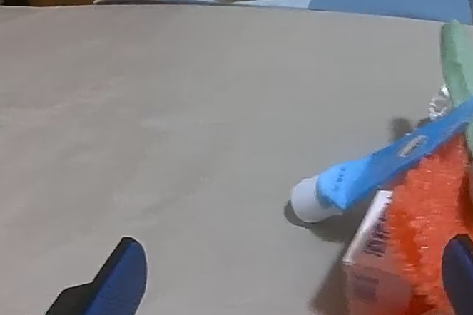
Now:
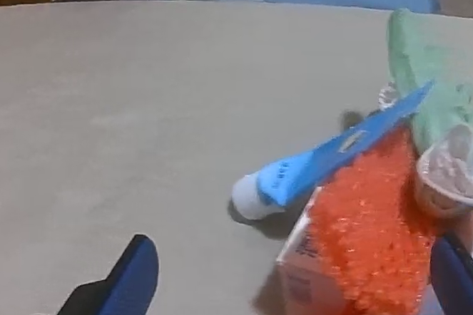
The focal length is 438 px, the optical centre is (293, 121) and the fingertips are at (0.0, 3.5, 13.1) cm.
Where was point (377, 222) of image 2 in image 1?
[442, 222]
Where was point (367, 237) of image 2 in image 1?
[436, 235]
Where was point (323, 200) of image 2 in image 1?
[400, 199]
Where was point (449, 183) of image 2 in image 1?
out of view
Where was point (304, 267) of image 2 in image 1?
[372, 266]
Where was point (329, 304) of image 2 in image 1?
[395, 302]
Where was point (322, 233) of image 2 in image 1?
[397, 231]
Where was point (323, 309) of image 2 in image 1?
[389, 307]
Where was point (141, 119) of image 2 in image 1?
[193, 122]
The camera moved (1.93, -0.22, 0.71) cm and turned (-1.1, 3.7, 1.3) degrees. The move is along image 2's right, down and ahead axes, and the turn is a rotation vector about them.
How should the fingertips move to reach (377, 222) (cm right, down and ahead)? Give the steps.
In image 1: (442, 222)
Lens distortion: too large to triangulate
Depth ≈ 16.2 cm
Right of the camera ≈ 3.2 cm
Down from the camera ≈ 3.9 cm
Offset = (right, down, depth) - fingertips = (3.2, 3.9, 16.2) - (0.0, 3.5, 13.1) = (3.2, 0.4, 3.1) cm
Between the fingers? no
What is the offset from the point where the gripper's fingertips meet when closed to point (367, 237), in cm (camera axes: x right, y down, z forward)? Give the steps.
In image 1: (436, 235)
Lens distortion: too large to triangulate
Depth ≈ 15.5 cm
Right of the camera = (x - centre x) × depth / focal length = (367 - 293) × 15.5 / 438 = 2.6 cm
Down from the camera = (y - centre y) × depth / focal length = (237 - 121) × 15.5 / 438 = 4.1 cm
Offset = (right, down, depth) - fingertips = (2.6, 4.1, 15.5) - (0.0, 3.5, 13.1) = (2.6, 0.6, 2.4) cm
Between the fingers? no
